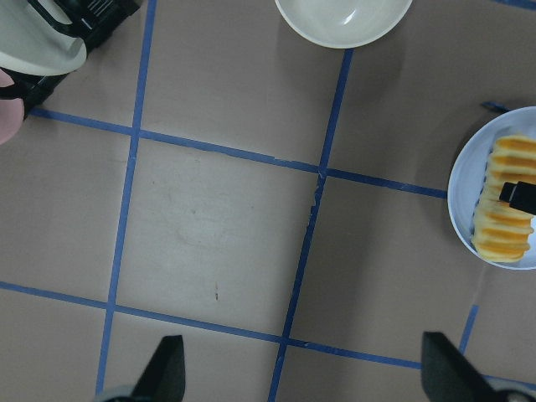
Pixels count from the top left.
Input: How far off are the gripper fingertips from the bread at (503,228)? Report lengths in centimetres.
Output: 39.2 centimetres
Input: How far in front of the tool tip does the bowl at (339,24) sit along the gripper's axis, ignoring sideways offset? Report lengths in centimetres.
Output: 31.8 centimetres
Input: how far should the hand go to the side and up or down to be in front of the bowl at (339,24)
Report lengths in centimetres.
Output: Right 6.5 centimetres, up 22.9 centimetres
